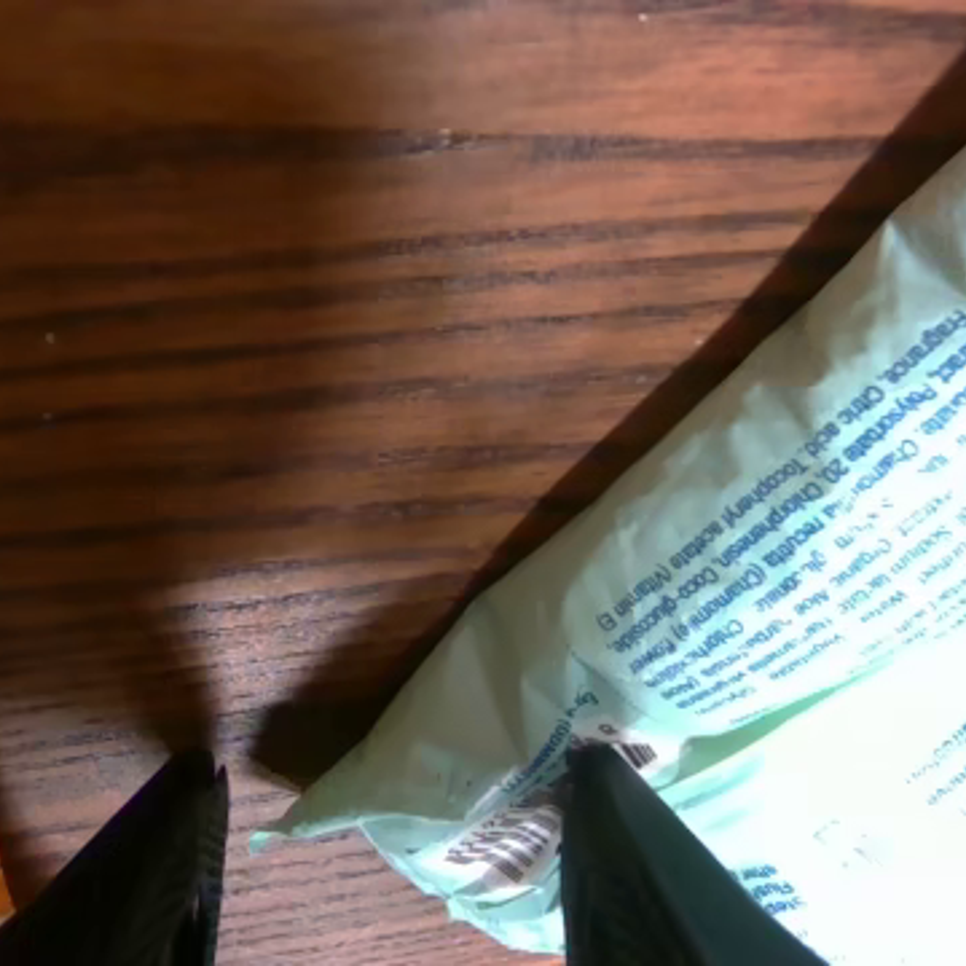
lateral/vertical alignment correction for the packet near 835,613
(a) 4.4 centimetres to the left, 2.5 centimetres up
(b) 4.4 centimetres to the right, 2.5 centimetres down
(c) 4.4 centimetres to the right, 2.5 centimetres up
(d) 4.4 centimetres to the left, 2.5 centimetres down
c
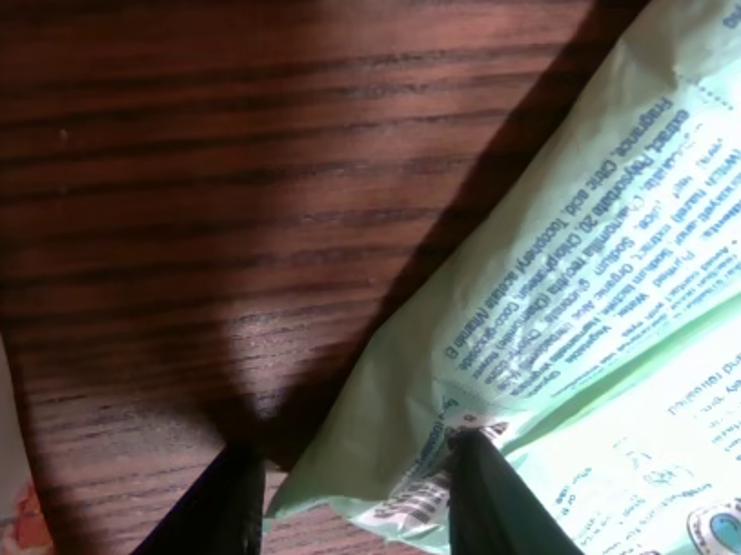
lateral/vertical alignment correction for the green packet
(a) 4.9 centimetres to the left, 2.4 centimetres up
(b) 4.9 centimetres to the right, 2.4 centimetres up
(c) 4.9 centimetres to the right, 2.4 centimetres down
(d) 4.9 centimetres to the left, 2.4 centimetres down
b
